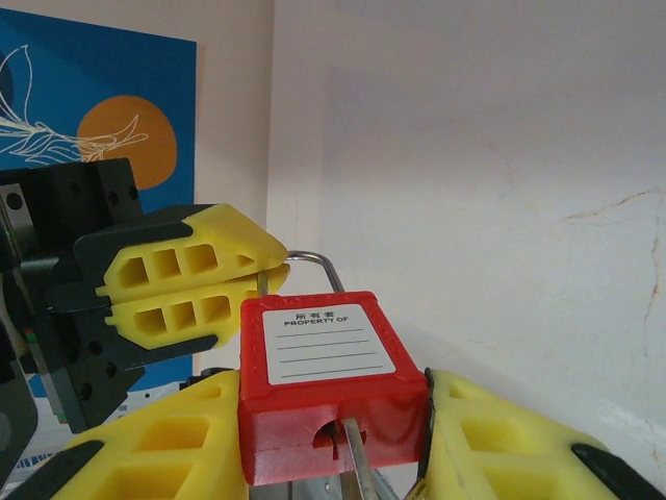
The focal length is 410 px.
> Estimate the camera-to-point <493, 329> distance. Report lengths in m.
About 0.215 m
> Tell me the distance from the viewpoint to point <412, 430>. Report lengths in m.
About 0.066 m
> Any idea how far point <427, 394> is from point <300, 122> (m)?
About 0.521 m
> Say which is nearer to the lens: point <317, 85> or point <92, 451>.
Point <92, 451>
